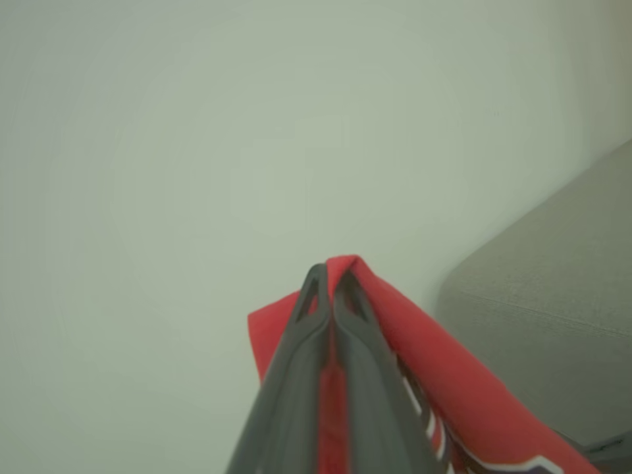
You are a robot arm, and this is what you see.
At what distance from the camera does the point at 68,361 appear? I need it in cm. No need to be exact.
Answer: 49 centimeters.
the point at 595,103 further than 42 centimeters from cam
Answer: Yes.
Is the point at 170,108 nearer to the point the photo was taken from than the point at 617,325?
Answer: No.
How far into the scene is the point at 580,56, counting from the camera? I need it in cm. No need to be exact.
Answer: 90 centimeters.
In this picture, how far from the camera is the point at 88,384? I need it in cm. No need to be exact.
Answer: 50 centimeters.
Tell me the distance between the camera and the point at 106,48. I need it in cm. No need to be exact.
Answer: 46 centimeters.
